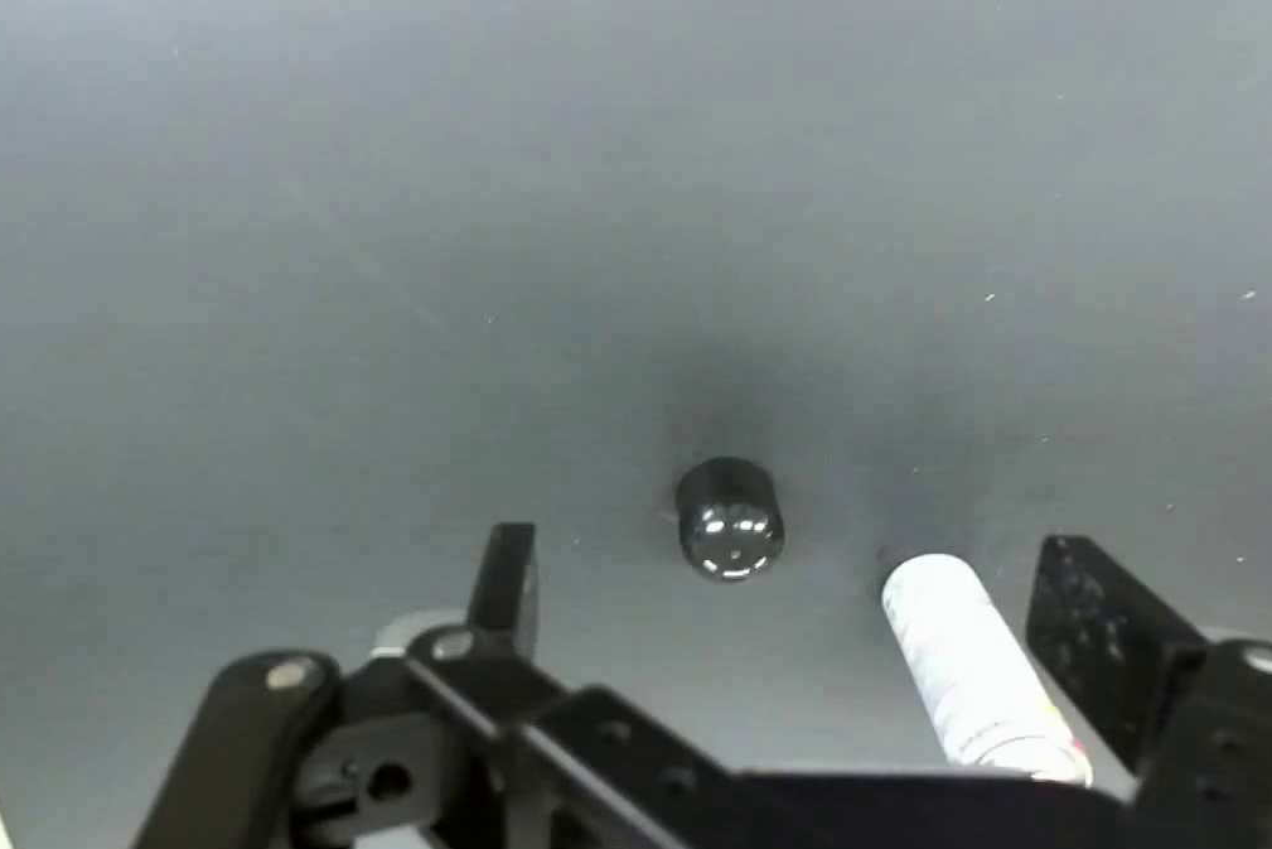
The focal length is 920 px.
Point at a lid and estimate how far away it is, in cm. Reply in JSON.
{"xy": [733, 520], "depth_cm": 44.8}
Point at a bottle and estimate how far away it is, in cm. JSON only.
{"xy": [970, 661], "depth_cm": 42.0}
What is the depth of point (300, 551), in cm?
51.0
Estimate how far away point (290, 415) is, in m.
0.473
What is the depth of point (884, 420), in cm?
47.0
